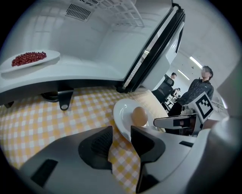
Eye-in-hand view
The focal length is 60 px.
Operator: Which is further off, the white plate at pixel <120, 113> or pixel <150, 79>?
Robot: pixel <150, 79>
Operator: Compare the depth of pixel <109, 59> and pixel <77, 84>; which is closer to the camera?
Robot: pixel <77, 84>
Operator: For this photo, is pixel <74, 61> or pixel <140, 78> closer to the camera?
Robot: pixel <74, 61>
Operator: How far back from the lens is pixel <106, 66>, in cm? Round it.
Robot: 21 centimeters
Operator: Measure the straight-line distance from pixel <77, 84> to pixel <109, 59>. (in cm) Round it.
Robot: 19 centimeters
